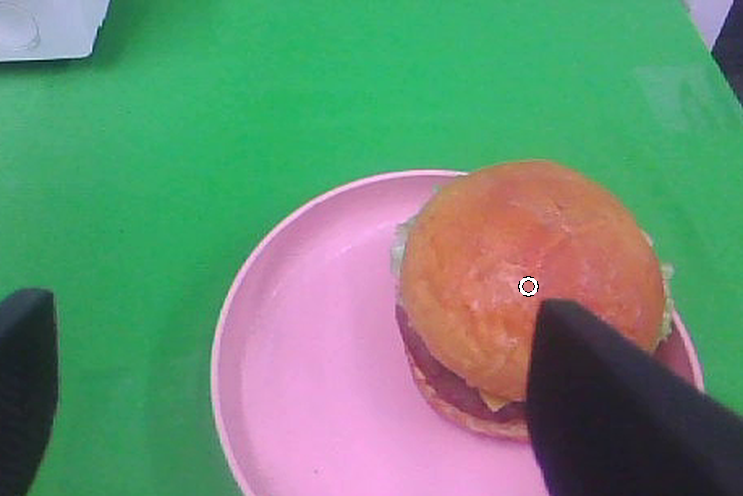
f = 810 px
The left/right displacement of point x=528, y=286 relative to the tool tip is 86 millimeters to the right.
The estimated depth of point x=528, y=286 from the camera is 294 millimeters.
